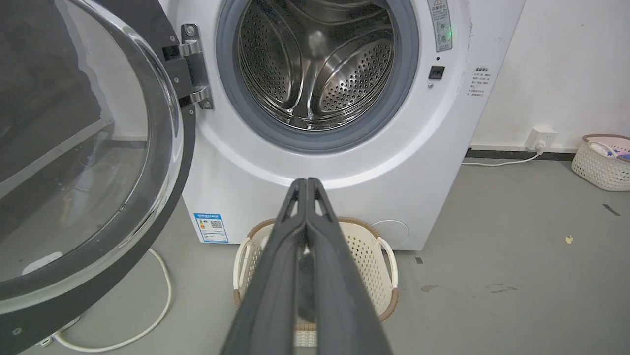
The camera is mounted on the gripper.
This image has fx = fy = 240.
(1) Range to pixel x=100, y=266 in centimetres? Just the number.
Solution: 24.1
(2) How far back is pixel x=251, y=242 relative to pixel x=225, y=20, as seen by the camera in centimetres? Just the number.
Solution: 15.3
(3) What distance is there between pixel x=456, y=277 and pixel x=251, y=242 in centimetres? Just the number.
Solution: 52.8
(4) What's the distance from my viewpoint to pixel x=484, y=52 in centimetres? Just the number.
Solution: 36.0
